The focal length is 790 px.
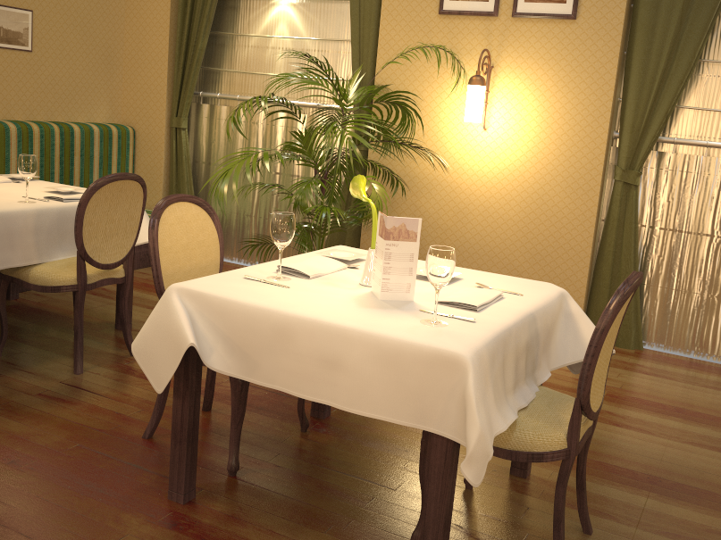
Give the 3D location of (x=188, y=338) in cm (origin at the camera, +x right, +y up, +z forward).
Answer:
(-51, -20, 236)

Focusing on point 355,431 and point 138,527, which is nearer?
point 138,527

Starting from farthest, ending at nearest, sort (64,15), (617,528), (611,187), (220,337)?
1. (64,15)
2. (611,187)
3. (617,528)
4. (220,337)

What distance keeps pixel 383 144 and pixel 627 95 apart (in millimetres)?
1552

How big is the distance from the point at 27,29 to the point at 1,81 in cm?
44

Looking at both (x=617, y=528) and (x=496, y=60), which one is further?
(x=496, y=60)

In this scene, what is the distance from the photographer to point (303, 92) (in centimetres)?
608

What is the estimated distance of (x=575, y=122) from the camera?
4928 mm

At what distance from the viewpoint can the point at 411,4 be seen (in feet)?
17.5

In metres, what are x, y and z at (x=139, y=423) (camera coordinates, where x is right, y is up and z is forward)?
(-0.91, -0.63, 3.30)

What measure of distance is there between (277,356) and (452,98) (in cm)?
336

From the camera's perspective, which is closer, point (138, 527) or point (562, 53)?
point (138, 527)

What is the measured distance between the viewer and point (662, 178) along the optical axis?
4.91m

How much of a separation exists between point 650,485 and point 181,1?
4942mm

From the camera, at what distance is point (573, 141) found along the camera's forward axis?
4.95 m

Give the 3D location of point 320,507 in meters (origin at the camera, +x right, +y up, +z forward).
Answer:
(-0.14, -0.81, 2.75)

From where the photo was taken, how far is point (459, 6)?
516cm

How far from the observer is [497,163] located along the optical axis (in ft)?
17.1

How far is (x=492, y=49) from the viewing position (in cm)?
511

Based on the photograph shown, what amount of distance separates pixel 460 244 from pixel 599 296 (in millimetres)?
987

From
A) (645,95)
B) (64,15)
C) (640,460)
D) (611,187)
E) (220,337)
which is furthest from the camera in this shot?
(64,15)

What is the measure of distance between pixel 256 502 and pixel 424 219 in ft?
10.2

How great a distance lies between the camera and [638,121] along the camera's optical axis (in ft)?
15.7
